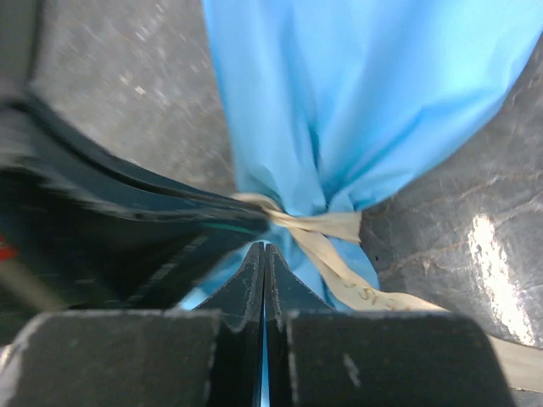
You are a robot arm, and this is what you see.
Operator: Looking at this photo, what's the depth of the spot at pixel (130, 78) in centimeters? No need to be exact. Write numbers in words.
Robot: Thirty-one centimetres
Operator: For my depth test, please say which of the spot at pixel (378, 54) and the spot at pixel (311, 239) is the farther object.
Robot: The spot at pixel (311, 239)
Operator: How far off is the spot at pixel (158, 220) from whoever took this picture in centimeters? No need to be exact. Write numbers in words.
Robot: Twelve centimetres
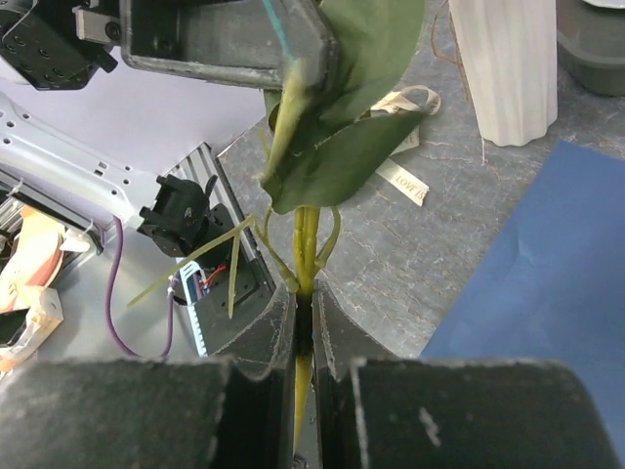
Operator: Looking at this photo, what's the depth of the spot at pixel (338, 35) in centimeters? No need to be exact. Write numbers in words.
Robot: Ten centimetres
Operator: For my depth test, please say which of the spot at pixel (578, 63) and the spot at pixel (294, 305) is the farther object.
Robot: The spot at pixel (578, 63)
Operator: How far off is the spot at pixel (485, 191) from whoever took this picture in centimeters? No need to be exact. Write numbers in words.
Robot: Forty-two centimetres
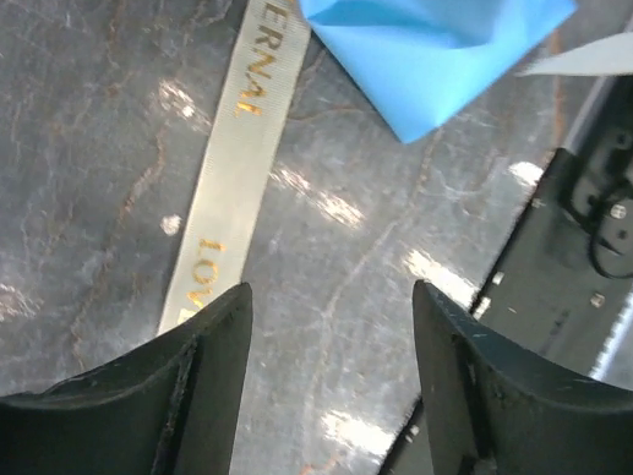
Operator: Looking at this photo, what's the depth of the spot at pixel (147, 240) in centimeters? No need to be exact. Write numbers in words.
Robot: Seventeen centimetres
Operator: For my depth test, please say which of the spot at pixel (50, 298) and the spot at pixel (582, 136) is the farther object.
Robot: The spot at pixel (582, 136)
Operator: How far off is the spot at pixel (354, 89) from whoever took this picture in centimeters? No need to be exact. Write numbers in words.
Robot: Twenty centimetres
